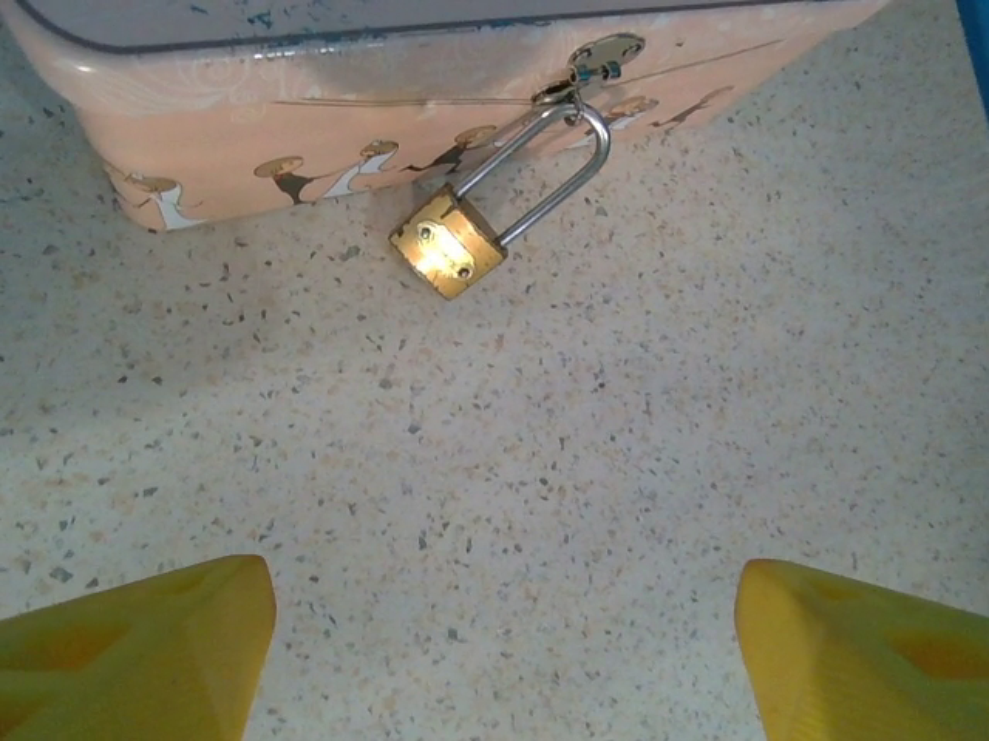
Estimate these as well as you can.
The small brass padlock near column 448, row 255 right of jaws? True or false?
false
Camera directions only: what left/right, up/down and forward/back move takes the small brass padlock near column 448, row 255 to the pink tin near column 387, row 77? Answer in inches.
left by 0.4, up by 1.1 and back by 2.4
